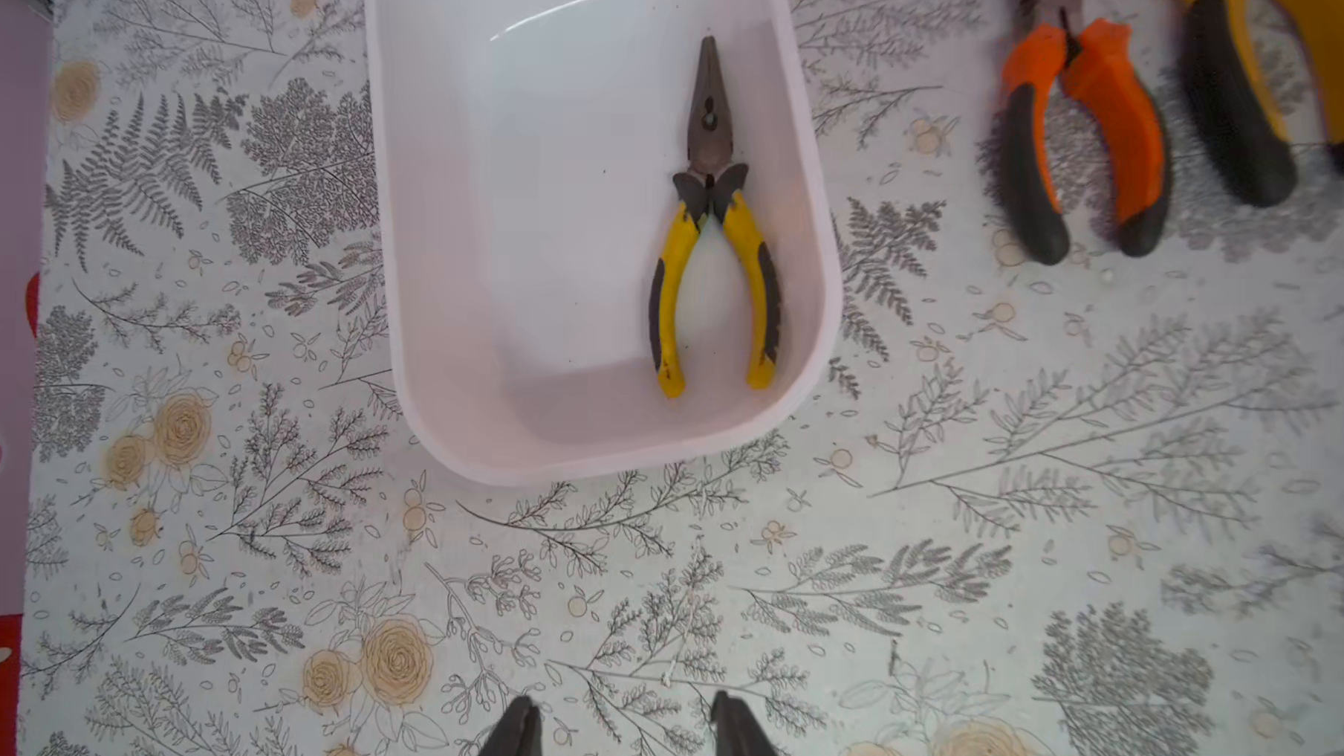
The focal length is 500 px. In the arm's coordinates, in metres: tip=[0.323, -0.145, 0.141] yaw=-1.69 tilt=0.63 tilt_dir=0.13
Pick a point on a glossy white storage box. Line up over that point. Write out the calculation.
Glossy white storage box: at (532, 70)
Going straight down, the gripper lands at: (692, 596)
Gap right in the image ≈ -0.078 m
Gap up in the image ≈ 0.245 m
Image right, in the arm's axes = (cos(yaw), sin(yaw)) = (cos(-1.69), sin(-1.69)) = (-0.119, -0.993)
Image up, in the arm's axes = (-sin(yaw), cos(yaw)) = (0.993, -0.119)
Move = gap right · image right + gap up · image up = -0.078 · (-0.119, -0.993) + 0.245 · (0.993, -0.119) = (0.253, 0.048) m
Target = tip + move = (0.323, -0.145) + (0.253, 0.048) = (0.576, -0.097) m
Distance to move = √(0.253² + 0.048²) = 0.258 m
Lined up before the move (within 0.02 m)? 0.258 ≥ 0.02, so no
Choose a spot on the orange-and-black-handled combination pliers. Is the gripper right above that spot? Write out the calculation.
Orange-and-black-handled combination pliers: at (1067, 51)
Going straight down, the gripper lands at: (692, 596)
Gap right in the image ≈ 0.156 m
Gap up in the image ≈ 0.206 m
Image right, in the arm's axes = (cos(yaw), sin(yaw)) = (cos(-1.69), sin(-1.69)) = (-0.119, -0.993)
Image up, in the arm's axes = (-sin(yaw), cos(yaw)) = (0.993, -0.119)
Move = gap right · image right + gap up · image up = 0.156 · (-0.119, -0.993) + 0.206 · (0.993, -0.119) = (0.186, -0.179) m
Target = tip + move = (0.323, -0.145) + (0.186, -0.179) = (0.509, -0.324) m
Distance to move = √(0.186² + (-0.179)²) = 0.258 m
Lined up (within 0.02 m)? 0.258 ≥ 0.02, so no
